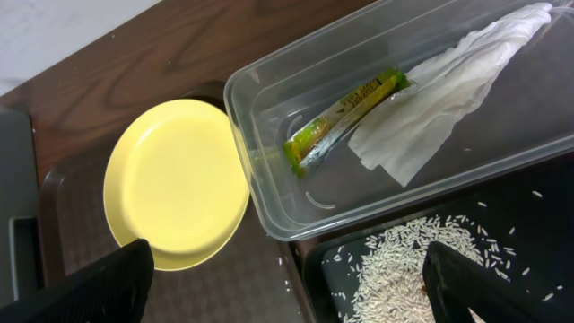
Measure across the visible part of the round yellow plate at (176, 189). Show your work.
Physical size: about 18.6 cm
Edge pixels: (150, 109), (195, 265)
Apparent size = sqrt((195 - 150)^2 + (265 - 109)^2) = 162 px
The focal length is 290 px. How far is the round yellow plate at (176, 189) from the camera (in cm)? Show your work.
Depth = focal length * physical size / apparent size = 290 * 18.6 / 162 = 33.3 cm
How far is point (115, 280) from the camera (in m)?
0.078
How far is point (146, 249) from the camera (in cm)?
9.5
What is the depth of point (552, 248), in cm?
22.7
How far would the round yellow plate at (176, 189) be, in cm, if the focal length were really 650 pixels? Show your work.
Depth = focal length * physical size / apparent size = 650 * 18.6 / 162 = 74.6 cm
